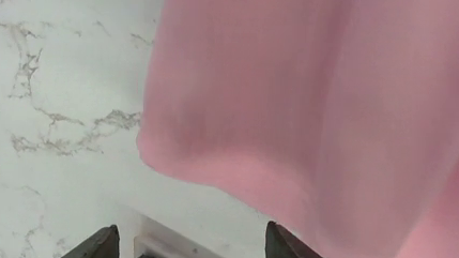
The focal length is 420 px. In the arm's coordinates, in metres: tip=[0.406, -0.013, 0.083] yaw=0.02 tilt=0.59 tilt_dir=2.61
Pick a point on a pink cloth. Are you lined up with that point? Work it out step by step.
Pink cloth: at (340, 80)
Going straight down, the gripper lands at: (262, 151)
Offset right in the picture ≈ 0.030 m
Offset up in the picture ≈ 0.039 m
Picture right, in the arm's axes = (cos(yaw), sin(yaw)) = (cos(0.02), sin(0.02)) = (1.000, 0.020)
Picture up, in the arm's axes = (-sin(yaw), cos(yaw)) = (-0.020, 1.000)
Move = offset right * picture right + offset up * picture up = 0.030 * (1.000, 0.020) + 0.039 * (-0.020, 1.000) = (0.029, 0.040) m
Goal = tip + move = (0.406, -0.013) + (0.029, 0.040) = (0.435, 0.027) m
Distance to move = sqrt(0.029^2 + 0.040^2) = 0.049 m
Lined up (within 0.02 m)? 0.049 >= 0.02, so no
